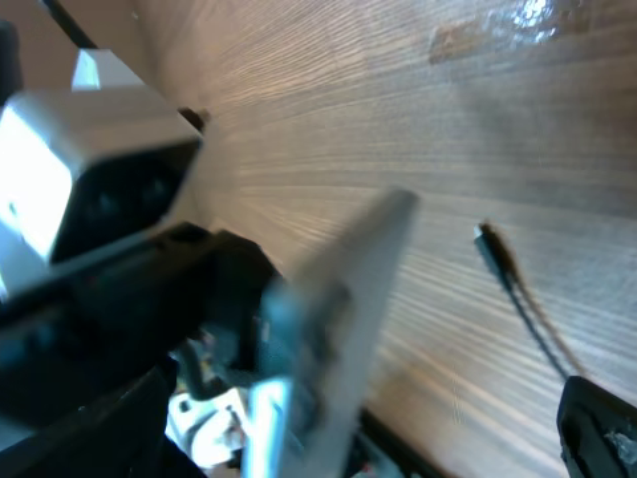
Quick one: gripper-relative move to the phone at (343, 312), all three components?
left: 0.2 inches, up: 0.5 inches, forward: 0.5 inches

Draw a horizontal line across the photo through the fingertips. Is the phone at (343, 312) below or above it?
above

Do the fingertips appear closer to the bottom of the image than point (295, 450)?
no

